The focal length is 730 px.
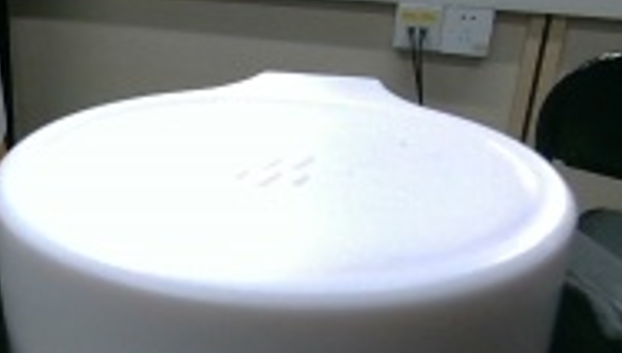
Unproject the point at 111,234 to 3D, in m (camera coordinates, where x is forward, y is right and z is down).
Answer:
(0.064, -0.018, 0.005)

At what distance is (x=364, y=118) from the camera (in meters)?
0.10

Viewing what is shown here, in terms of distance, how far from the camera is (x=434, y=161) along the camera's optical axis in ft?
0.28

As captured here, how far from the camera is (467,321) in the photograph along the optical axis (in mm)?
65

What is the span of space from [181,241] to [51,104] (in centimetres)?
174.4

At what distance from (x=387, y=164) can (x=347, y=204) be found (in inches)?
0.45

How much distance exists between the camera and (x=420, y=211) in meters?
0.07

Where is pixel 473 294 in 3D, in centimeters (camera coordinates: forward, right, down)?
(6.4, 1.4, 1.0)

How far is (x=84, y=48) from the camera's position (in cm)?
161.5

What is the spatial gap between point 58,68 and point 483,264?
1.71m

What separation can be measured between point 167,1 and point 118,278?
1558 millimetres

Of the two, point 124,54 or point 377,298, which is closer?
point 377,298

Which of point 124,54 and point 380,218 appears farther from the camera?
point 124,54

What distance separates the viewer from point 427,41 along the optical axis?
1445mm

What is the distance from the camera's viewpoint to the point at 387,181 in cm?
7.9

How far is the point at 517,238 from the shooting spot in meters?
0.07

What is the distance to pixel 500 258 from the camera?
67 millimetres

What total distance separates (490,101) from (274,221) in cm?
144.9

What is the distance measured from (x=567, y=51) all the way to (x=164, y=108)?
1419 mm

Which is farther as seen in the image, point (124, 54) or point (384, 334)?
point (124, 54)

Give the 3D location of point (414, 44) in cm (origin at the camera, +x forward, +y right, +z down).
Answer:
(145.5, 19.1, -25.1)
